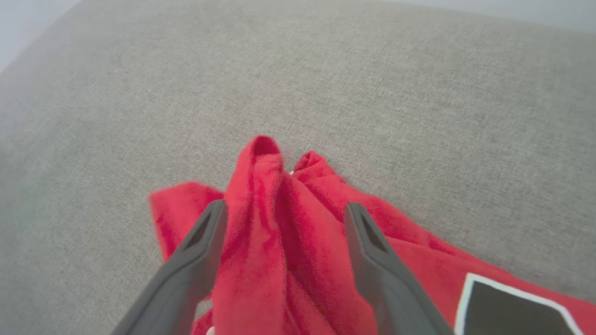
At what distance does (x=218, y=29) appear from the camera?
0.320 m

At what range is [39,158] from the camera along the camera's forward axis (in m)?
0.276

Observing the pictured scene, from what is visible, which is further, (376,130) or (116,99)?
(116,99)

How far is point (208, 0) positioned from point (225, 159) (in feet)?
0.874

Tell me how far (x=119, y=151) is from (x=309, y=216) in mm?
185

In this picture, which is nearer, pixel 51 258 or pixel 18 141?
pixel 51 258

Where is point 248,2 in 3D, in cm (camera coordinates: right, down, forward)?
(-5.9, -19.6, 34.5)

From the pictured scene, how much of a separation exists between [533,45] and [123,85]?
0.371m

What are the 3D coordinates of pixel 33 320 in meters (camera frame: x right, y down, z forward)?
(-0.195, 0.114, 0.205)

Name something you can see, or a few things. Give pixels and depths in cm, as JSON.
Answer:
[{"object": "garment", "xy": [437, 267], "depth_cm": 14.6}]

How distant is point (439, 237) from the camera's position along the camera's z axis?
6.64 inches

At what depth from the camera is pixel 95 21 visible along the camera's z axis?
1.367 feet

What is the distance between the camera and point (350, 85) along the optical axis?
0.774ft

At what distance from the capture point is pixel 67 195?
0.797 feet

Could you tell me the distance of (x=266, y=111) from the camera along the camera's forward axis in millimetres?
238

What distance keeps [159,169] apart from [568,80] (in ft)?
1.002

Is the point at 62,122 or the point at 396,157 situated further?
the point at 62,122

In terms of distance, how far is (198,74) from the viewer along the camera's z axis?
28.0 centimetres
